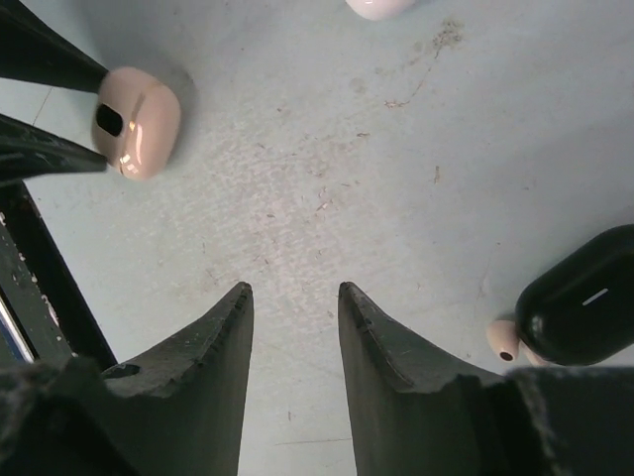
Give the 3D distance separating the pale earbud at (500, 337) and the surface at (81, 90). Give it in cm. A rough figure will do.
Answer:
25
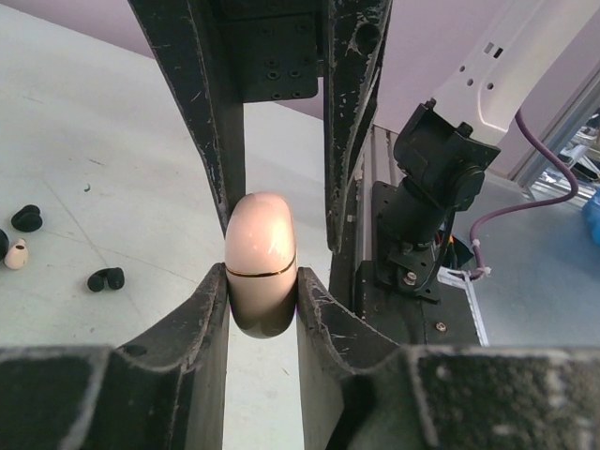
Give the 3D distance separating the closed pink charging case at (260, 253) and the surface at (360, 273). Give it in cm. A rough figure will do.
Answer:
31
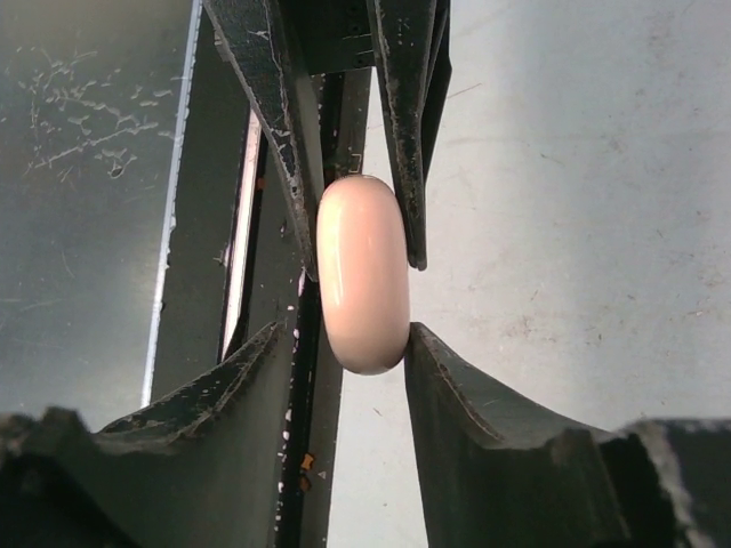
Give the 3D distance separating the surface at (264, 79) and the arm bases at (29, 206). Give it in cm. A rough figure will do.
Answer:
43
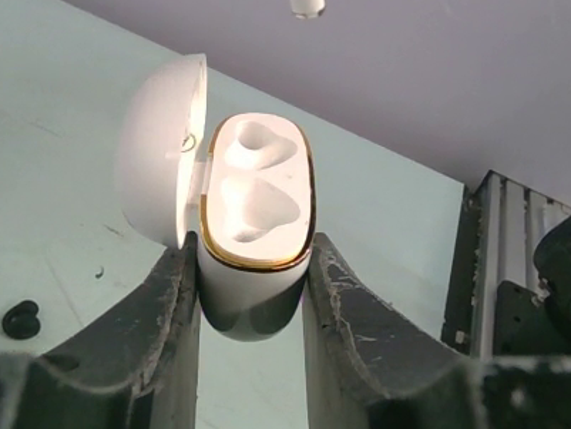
Give the 3D distance separating the hinged lid at (160, 147) and the surface at (423, 262). Give it in cm. A rough figure will do.
Answer:
49
